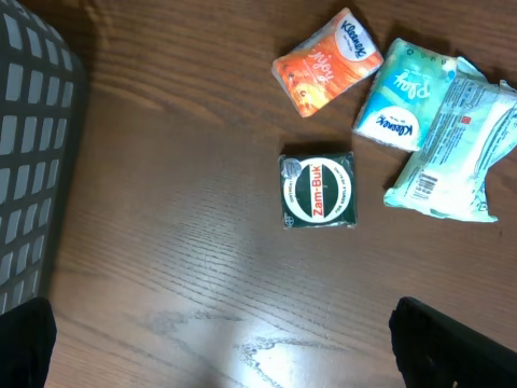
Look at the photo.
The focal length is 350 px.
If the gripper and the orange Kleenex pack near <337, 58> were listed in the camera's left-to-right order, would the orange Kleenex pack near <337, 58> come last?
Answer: yes
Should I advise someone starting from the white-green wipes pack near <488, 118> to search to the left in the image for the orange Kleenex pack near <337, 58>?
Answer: yes
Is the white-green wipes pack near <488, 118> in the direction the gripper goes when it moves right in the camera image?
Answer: yes
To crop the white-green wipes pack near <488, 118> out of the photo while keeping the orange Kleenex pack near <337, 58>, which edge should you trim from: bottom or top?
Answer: bottom
